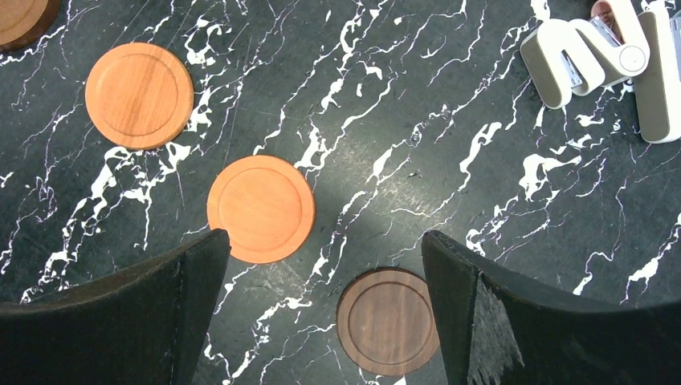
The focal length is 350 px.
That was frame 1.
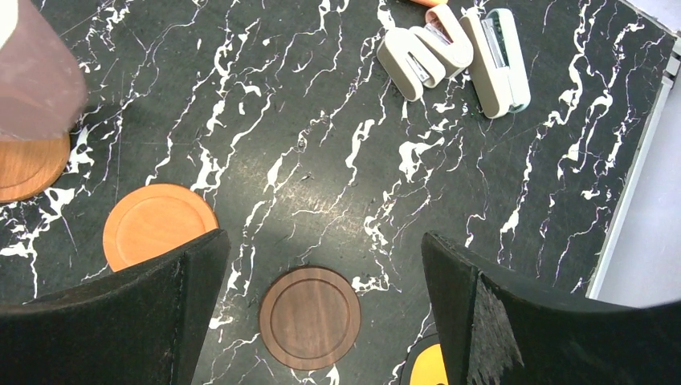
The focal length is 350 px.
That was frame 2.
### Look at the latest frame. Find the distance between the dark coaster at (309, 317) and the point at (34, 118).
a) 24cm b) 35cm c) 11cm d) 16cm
a

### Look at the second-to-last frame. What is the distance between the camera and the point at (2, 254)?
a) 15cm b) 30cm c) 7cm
b

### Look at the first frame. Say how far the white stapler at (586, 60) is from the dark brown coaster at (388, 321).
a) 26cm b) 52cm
a

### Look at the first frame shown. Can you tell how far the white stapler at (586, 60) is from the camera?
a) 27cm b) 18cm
a

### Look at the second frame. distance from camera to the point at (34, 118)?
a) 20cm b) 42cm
a

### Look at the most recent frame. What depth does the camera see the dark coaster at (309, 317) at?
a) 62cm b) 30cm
b

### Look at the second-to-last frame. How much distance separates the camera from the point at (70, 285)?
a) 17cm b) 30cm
b

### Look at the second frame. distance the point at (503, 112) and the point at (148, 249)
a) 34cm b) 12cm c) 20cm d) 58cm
a

